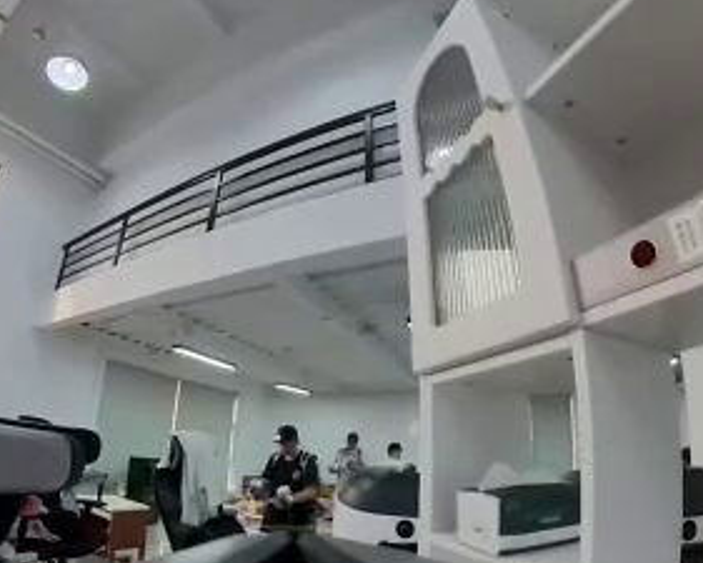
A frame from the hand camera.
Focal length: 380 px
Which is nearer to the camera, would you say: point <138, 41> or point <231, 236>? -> point <231, 236>
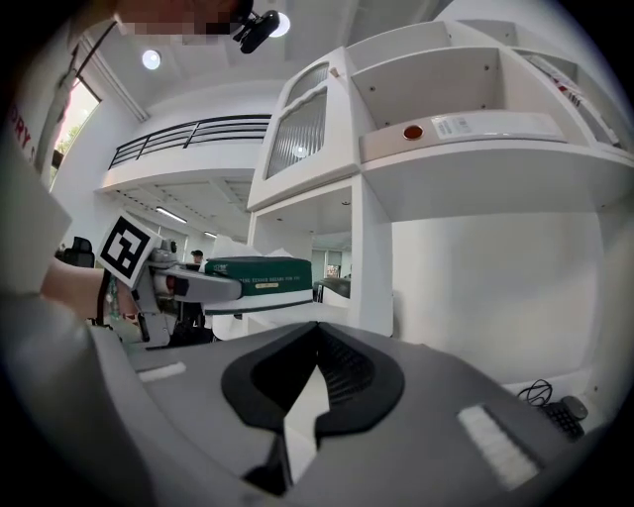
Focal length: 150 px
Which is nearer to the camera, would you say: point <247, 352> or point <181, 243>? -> point <247, 352>
